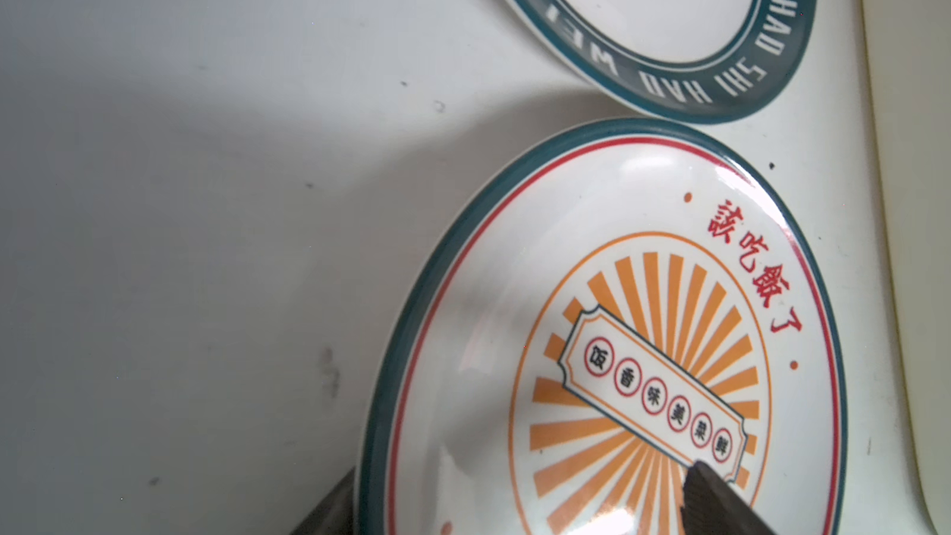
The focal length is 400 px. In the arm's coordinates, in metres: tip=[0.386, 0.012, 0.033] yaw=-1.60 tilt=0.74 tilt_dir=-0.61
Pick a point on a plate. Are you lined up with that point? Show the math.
Plate: pixel (612, 341)
Going straight down, the gripper lands at: (503, 466)
Error right in the image ≈ 0.036 m
Error up in the image ≈ 0.029 m
Image right, in the arm's axes = (cos(yaw), sin(yaw)) = (cos(-1.60), sin(-1.60)) = (-0.029, -1.000)
Image up, in the arm's axes = (-sin(yaw), cos(yaw)) = (1.000, -0.029)
Move = error right · image right + error up · image up = 0.036 · (-0.029, -1.000) + 0.029 · (1.000, -0.029) = (0.028, -0.037) m
New position = tip + move = (0.386, 0.012) + (0.028, -0.037) = (0.414, -0.025) m
Distance to move = √(0.028² + (-0.037)²) = 0.046 m
Lined up (within 0.02 m)? 0.046 ≥ 0.02, so no
